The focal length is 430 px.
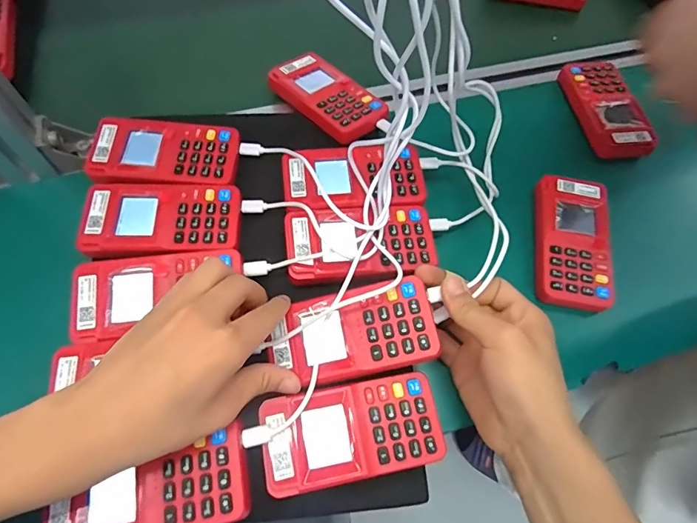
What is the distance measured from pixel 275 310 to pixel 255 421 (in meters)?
0.074

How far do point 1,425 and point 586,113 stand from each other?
0.524m

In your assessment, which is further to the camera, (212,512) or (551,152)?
(551,152)

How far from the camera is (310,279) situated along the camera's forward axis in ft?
1.097

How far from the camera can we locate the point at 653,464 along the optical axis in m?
0.511

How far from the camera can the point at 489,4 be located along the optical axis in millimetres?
542

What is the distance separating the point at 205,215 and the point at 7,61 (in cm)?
26.7

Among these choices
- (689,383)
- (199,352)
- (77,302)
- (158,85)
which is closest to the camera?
(199,352)

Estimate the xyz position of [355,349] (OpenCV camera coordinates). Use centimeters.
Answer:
(0.5, 6.1, 30.1)

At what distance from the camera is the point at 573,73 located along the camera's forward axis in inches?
17.90

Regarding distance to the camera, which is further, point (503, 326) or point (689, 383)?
point (689, 383)

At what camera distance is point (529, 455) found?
0.851ft

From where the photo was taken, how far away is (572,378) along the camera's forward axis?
0.348m

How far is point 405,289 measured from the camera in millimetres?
310

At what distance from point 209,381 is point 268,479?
0.085m

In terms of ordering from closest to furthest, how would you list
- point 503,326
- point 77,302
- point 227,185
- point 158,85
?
point 503,326
point 77,302
point 227,185
point 158,85

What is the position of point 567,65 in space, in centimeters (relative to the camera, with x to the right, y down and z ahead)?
(23.5, -21.1, 46.4)

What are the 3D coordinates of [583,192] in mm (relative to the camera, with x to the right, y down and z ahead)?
(213, -62, 391)

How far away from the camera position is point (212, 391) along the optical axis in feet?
0.777

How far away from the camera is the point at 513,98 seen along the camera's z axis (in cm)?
46.5

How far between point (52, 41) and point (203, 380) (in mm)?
470

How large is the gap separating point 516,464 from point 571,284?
0.161 m
